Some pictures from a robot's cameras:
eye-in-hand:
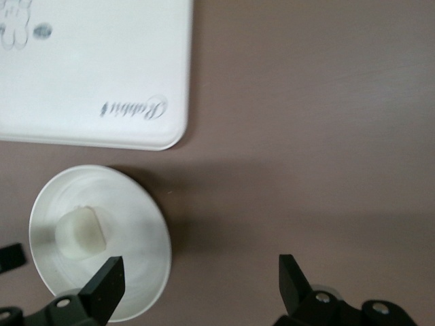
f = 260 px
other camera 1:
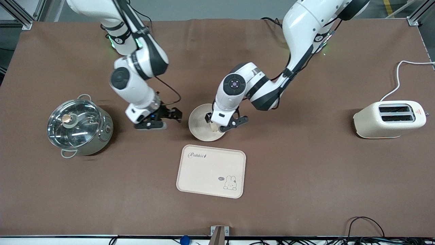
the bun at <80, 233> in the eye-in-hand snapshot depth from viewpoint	12 inches
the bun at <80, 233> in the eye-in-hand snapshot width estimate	2 inches
